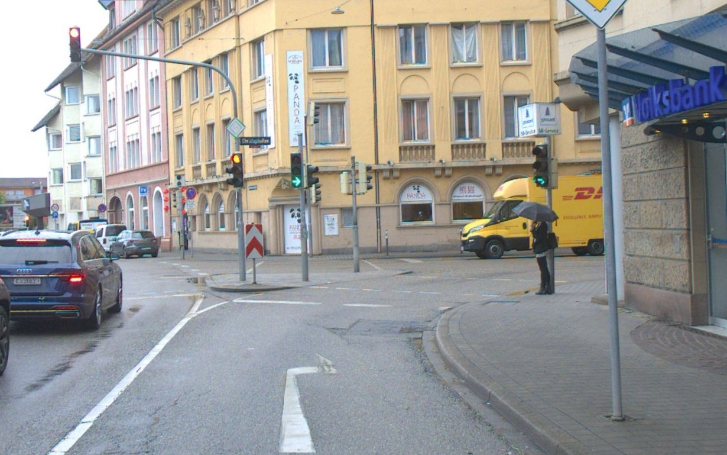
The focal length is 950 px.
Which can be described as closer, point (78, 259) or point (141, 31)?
point (78, 259)

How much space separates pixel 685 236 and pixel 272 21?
32.7 metres

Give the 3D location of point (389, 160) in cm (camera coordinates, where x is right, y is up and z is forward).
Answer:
(113, 286, 4280)

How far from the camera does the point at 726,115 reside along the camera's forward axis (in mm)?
11233

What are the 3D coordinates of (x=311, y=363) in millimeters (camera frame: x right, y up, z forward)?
(-557, -1399, 10296)

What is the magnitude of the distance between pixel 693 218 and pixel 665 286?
4.27ft

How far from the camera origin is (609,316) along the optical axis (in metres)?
13.7

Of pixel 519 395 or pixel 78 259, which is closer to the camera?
pixel 519 395

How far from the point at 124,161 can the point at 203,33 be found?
18.3 metres

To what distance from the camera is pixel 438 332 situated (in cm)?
1323

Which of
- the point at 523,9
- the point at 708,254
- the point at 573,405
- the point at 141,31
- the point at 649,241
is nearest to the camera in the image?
the point at 573,405

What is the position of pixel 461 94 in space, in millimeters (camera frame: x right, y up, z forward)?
(4370, 5686, 43096)

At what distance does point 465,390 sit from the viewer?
28.6 feet

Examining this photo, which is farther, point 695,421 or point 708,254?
point 708,254

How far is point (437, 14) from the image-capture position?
42897mm

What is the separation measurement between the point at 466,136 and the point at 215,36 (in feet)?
45.7

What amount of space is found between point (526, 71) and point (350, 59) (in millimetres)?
7881

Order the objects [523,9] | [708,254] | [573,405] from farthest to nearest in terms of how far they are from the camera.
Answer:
[523,9] > [708,254] > [573,405]

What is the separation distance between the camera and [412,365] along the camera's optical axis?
33.9 feet

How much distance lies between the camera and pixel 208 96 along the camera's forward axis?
50.0 metres

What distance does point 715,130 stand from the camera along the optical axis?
1161 centimetres

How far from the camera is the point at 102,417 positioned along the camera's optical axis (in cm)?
743

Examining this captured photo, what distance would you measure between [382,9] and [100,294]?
101 feet
